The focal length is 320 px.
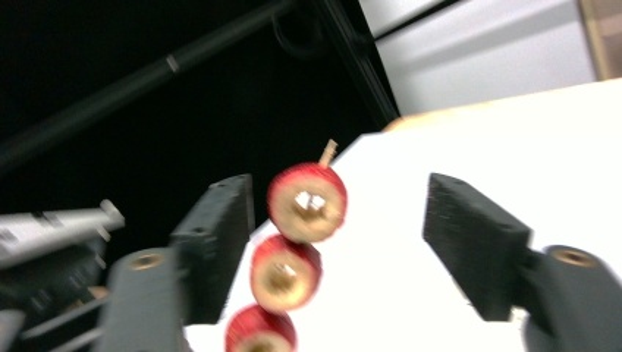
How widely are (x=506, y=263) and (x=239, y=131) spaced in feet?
4.348

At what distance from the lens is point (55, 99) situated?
1017 millimetres

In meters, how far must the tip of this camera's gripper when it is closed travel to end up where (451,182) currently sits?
0.038

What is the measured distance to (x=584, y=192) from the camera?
9.28 inches

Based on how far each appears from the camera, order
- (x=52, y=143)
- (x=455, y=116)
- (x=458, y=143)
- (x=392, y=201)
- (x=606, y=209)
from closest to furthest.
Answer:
1. (x=606, y=209)
2. (x=392, y=201)
3. (x=458, y=143)
4. (x=455, y=116)
5. (x=52, y=143)

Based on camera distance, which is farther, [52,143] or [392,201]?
[52,143]

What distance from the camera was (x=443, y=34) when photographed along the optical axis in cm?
141.6

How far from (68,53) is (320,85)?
3.157 ft

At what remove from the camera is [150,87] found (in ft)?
3.737

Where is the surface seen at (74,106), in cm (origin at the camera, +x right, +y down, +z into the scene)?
(-77.8, -23.3, 104.3)

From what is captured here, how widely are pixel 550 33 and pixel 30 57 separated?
1.762 m

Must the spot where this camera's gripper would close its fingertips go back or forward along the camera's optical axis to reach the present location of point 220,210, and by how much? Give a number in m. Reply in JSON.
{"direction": "back", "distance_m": 0.031}

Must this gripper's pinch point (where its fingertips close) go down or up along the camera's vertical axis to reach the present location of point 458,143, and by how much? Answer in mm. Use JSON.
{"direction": "up", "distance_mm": 51}

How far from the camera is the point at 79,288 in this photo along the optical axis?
0.520 feet

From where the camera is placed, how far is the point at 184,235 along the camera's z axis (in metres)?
0.071

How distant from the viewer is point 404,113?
70.17 inches

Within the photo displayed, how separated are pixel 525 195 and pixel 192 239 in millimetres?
284

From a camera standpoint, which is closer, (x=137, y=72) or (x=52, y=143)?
(x=52, y=143)

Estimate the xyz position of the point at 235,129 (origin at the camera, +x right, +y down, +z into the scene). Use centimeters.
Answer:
(-30.8, -19.5, 132.4)

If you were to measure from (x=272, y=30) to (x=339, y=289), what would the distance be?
1.311 m

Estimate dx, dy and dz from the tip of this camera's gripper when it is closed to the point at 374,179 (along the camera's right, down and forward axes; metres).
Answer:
(0.082, -0.004, 0.331)

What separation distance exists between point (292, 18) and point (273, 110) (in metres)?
0.420

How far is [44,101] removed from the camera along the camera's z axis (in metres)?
1.005

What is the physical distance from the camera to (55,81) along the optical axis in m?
1.012

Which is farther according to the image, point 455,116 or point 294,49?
point 294,49

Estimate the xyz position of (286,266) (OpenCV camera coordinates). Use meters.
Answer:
(-0.009, 0.035, 0.126)

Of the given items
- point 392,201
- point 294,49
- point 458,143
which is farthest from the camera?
point 294,49
